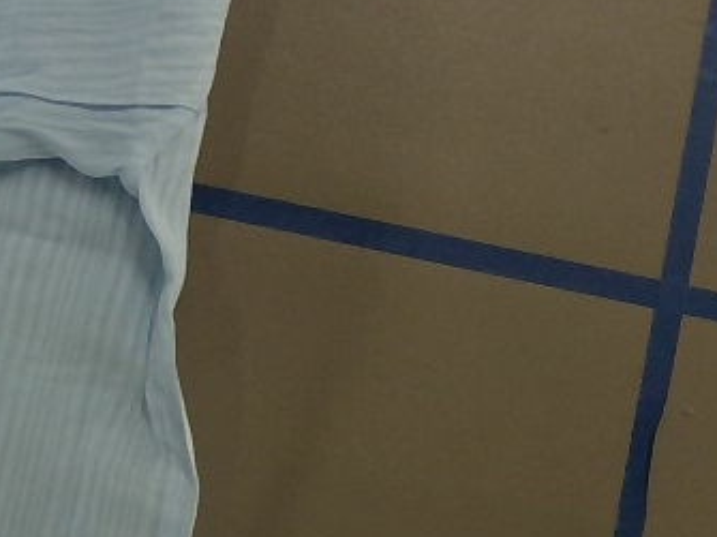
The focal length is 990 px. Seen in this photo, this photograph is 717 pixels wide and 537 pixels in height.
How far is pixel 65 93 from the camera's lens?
31.8 centimetres

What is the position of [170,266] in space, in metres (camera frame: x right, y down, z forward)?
(-0.060, -0.001, 0.314)

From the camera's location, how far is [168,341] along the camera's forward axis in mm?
316

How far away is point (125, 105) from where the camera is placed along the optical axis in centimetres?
31.6

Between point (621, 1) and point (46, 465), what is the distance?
250 millimetres

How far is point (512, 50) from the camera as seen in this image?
34.6cm

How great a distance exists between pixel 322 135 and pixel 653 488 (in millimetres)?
163

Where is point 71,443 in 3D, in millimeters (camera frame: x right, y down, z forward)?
(-93, 57, 312)

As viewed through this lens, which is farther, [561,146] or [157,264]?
[561,146]

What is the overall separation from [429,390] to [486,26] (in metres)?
0.126

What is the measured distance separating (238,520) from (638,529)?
134mm

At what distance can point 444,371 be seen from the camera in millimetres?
332

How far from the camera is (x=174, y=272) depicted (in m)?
0.314

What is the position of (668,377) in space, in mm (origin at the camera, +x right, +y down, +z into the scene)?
(104, 37, 342)

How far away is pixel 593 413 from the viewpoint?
337 millimetres

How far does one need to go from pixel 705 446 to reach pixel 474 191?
11.6 centimetres

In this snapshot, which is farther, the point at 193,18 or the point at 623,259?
the point at 623,259

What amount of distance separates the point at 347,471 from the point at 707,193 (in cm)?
15.6

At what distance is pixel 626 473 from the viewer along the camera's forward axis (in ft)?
1.105

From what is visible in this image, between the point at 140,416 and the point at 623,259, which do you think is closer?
the point at 140,416

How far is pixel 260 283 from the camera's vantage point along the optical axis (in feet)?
1.072
